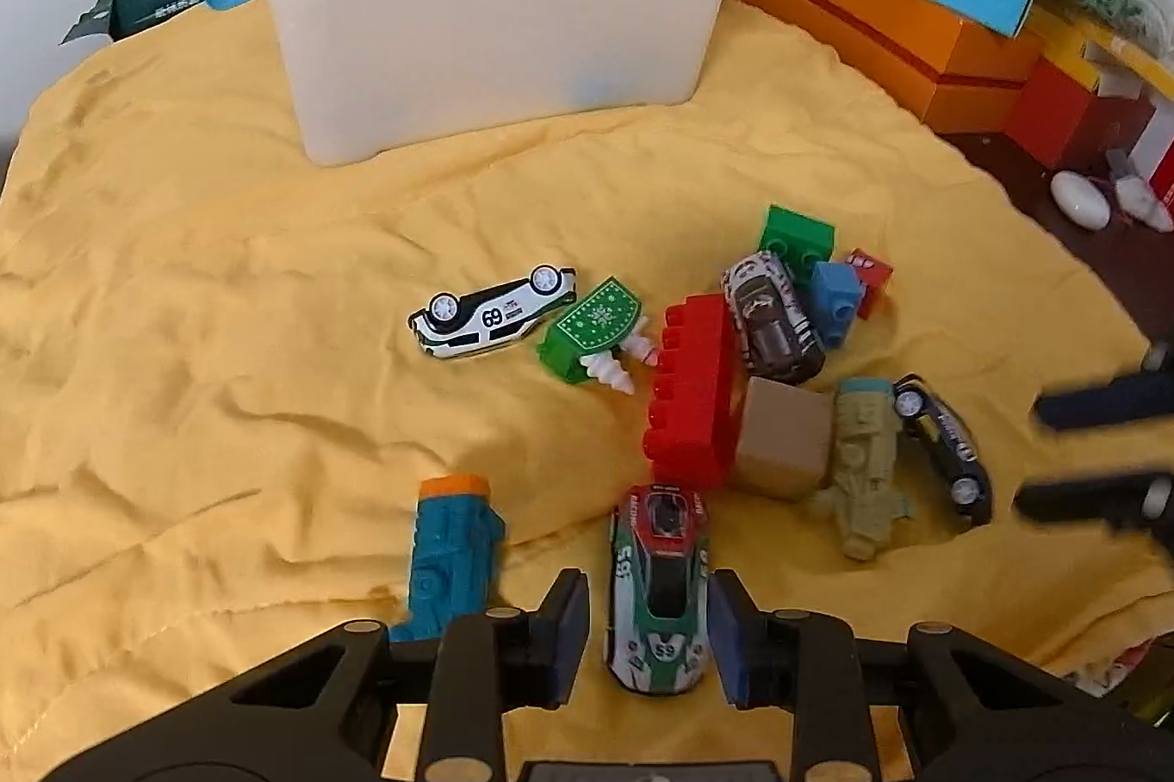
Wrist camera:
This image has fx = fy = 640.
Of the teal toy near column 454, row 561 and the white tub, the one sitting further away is the white tub.
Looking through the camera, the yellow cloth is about two hundred seventeen millimetres away.
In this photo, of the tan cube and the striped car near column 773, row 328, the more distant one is the striped car.
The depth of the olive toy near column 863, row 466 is two hundred seven millimetres.
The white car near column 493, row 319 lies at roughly two hundred twenty-two millimetres from the camera.
